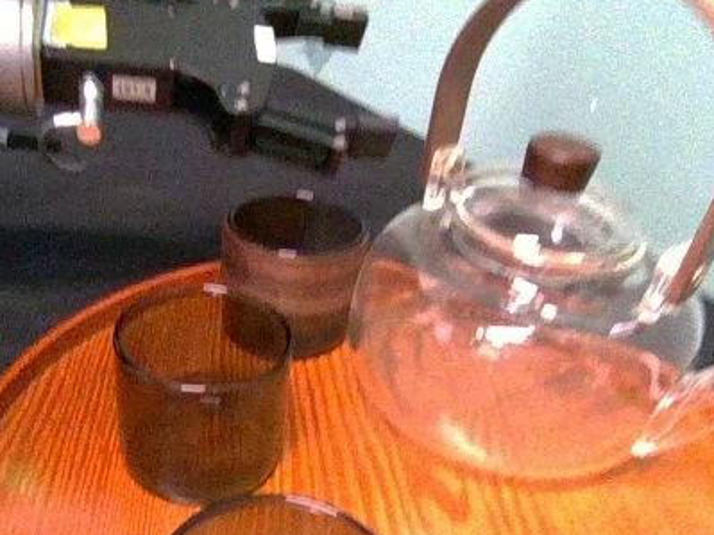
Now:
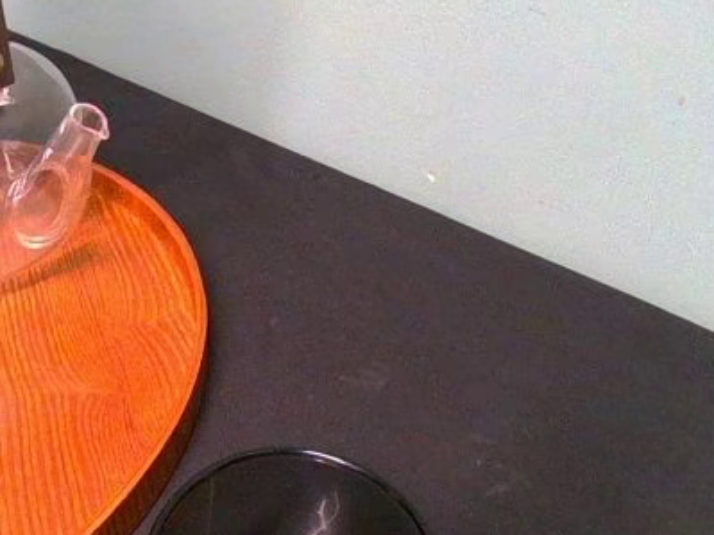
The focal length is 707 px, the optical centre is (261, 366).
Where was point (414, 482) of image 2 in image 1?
out of view
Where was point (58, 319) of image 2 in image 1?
[650, 532]
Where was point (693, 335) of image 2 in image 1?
out of view
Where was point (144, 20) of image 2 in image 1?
[649, 189]
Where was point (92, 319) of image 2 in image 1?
out of view
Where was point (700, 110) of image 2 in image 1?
out of view
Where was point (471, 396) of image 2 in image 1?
out of view
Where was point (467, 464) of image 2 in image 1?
out of view
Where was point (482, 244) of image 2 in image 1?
out of view
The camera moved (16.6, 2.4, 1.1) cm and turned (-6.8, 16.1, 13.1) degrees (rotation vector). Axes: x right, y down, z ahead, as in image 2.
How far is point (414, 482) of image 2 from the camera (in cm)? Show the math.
Same point in image 1: out of view, so can't triangulate
Depth: about 25.4 cm
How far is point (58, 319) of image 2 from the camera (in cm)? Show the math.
Same point in image 1: (650, 532)
Lens distortion: small
Without the rotation = (650, 532) rotated by (6.8, -16.1, -13.1) degrees = (433, 373)
Shift in x = 433 - 58 = 375 px
Pixels from centre = 433 - 261 = 172 px
Depth = (focal length * move right - pixels from centre * move ahead) / shift = (707 * 16.6 - 172 * 1.1) / 375 = (11736.2 - 189.2) / 375 = 11547 / 375 = 30.8 cm
